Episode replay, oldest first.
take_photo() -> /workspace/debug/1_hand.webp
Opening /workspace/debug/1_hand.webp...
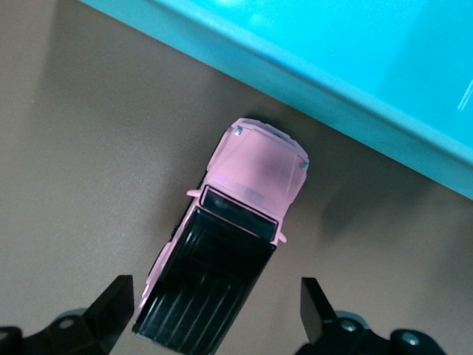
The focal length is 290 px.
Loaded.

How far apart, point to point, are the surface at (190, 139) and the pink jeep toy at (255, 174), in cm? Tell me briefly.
roughly 5.4 centimetres
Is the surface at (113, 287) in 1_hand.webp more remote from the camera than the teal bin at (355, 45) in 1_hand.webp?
no
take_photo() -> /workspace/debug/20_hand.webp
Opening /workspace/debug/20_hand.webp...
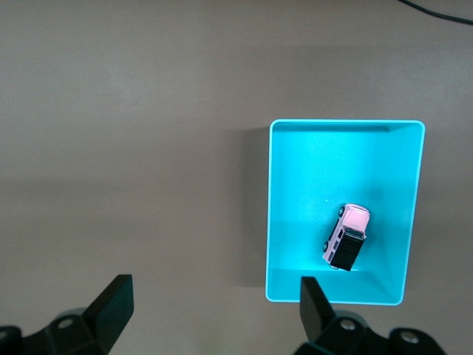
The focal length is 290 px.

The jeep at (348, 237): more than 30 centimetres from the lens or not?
yes
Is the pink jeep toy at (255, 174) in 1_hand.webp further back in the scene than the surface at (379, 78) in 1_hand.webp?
no
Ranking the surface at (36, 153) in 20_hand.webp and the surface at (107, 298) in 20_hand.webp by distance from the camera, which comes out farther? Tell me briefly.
My answer is the surface at (36, 153) in 20_hand.webp.
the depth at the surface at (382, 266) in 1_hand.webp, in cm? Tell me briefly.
19.1 centimetres from the camera.
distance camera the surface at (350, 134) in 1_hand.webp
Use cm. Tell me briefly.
Looks like 16.5 centimetres.
